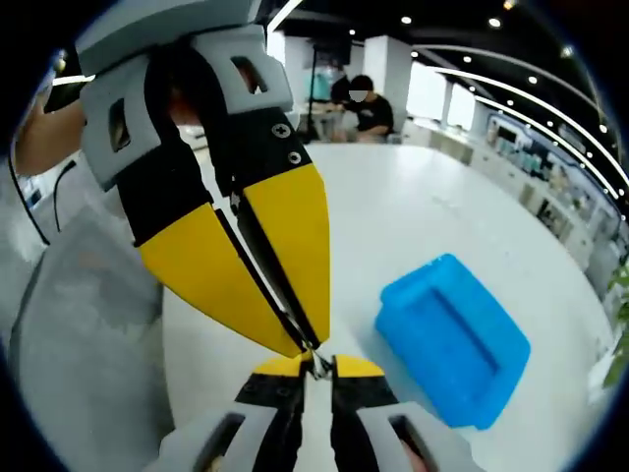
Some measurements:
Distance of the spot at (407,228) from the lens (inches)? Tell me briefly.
The spot at (407,228) has a depth from the camera of 13.6 inches.
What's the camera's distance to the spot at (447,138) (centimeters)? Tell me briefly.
The spot at (447,138) sits 232.5 centimeters from the camera.
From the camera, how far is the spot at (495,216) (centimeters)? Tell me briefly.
The distance from the camera to the spot at (495,216) is 43.1 centimeters.
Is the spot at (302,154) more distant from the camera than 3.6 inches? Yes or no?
No
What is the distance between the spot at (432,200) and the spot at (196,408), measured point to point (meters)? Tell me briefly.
The 3D distance between the spot at (432,200) and the spot at (196,408) comes to 0.573 meters.
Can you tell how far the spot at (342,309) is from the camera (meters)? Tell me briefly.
The camera sees the spot at (342,309) at a depth of 0.225 meters.
